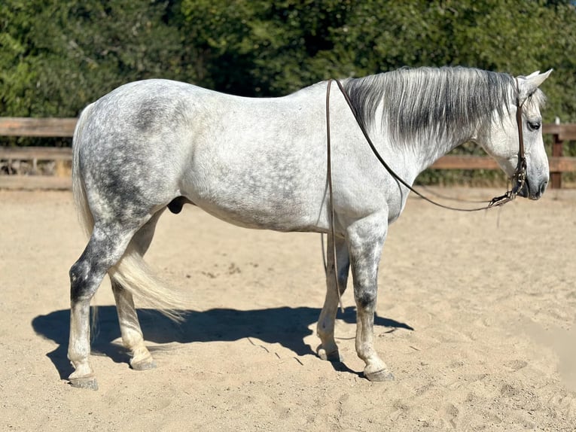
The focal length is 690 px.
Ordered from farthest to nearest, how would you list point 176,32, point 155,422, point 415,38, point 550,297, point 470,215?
point 176,32 → point 415,38 → point 470,215 → point 550,297 → point 155,422

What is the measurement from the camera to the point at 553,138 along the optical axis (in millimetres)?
11185

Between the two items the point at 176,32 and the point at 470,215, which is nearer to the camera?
the point at 470,215

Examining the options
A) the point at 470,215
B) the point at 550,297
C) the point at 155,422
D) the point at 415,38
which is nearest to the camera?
the point at 155,422

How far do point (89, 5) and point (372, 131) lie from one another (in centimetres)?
1206

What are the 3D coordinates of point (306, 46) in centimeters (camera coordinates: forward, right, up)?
(1334, 35, 329)

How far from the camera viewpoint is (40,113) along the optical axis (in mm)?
13370

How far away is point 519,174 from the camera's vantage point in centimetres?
430

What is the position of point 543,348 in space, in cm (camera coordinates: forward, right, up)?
(483, 179, -93)

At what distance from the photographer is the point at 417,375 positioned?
4.35 meters

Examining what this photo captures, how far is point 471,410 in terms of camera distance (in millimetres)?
3824

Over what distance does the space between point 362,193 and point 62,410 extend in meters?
2.10

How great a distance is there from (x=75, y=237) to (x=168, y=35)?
24.5 ft

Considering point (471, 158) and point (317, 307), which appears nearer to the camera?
point (317, 307)

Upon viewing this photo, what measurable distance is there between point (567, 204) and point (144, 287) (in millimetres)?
8108

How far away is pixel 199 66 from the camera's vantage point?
48.6 ft

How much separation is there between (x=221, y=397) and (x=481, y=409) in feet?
4.84

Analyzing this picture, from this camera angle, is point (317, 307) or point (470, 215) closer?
point (317, 307)

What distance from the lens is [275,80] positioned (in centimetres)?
1328

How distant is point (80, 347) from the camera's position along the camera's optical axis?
4173 millimetres

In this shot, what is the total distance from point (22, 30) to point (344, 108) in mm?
11049

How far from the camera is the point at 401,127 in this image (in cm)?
425

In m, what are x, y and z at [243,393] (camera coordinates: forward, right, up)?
(4.07, -0.26, -1.05)
